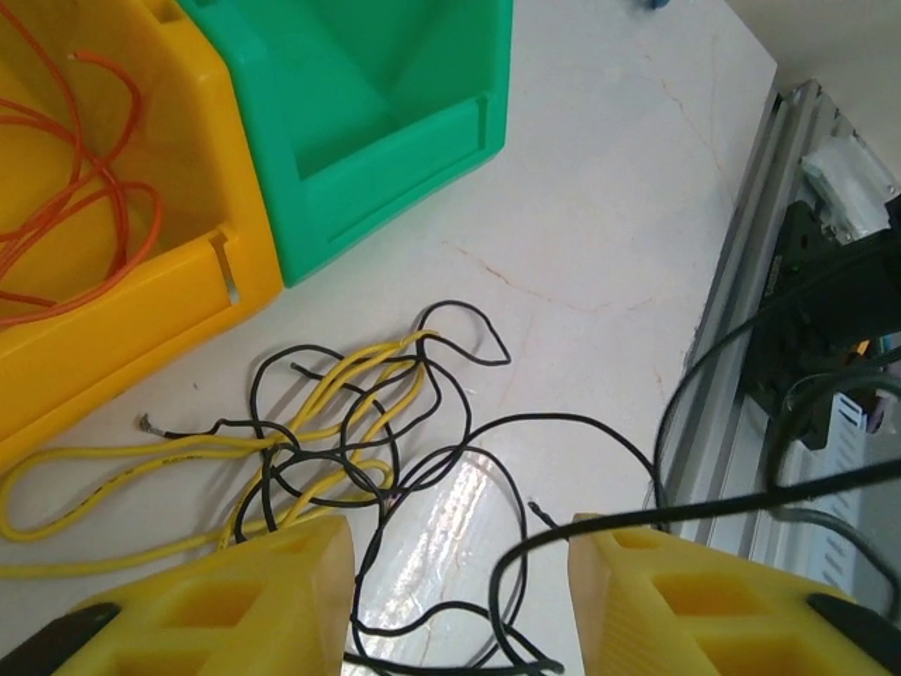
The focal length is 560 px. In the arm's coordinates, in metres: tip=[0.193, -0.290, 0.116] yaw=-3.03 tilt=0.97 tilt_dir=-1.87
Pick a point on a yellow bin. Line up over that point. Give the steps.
Yellow bin: at (127, 324)
Going straight down, the gripper lands at: (301, 560)
Gap right in the picture ≈ -0.059 m
Gap up in the picture ≈ 0.050 m
Picture right, in the arm's axes = (cos(yaw), sin(yaw)) = (cos(-3.03), sin(-3.03)) = (-0.994, -0.111)
Picture up, in the arm's axes = (-sin(yaw), cos(yaw)) = (0.111, -0.994)
Move = gap right · picture right + gap up · picture up = -0.059 · (-0.994, -0.111) + 0.050 · (0.111, -0.994) = (0.064, -0.043) m
Target = tip + move = (0.193, -0.290) + (0.064, -0.043) = (0.257, -0.333) m
Length of the move = √(0.064² + (-0.043)²) = 0.077 m
Lined up before the move (within 0.02 m)? 0.077 ≥ 0.02, so no
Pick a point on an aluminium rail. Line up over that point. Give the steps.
Aluminium rail: at (732, 407)
Going straight down, the gripper lands at: (301, 560)
Gap right in the picture ≈ 0.239 m
Gap up in the picture ≈ 0.083 m
Picture right, in the arm's axes = (cos(yaw), sin(yaw)) = (cos(-3.03), sin(-3.03)) = (-0.994, -0.111)
Picture up, in the arm's axes = (-sin(yaw), cos(yaw)) = (0.111, -0.994)
Move = gap right · picture right + gap up · picture up = 0.239 · (-0.994, -0.111) + 0.083 · (0.111, -0.994) = (-0.228, -0.109) m
Target = tip + move = (0.193, -0.290) + (-0.228, -0.109) = (-0.035, -0.399) m
Length of the move = √((-0.228)² + (-0.109)²) = 0.253 m
Lined up before the move (within 0.02 m)? 0.253 ≥ 0.02, so no
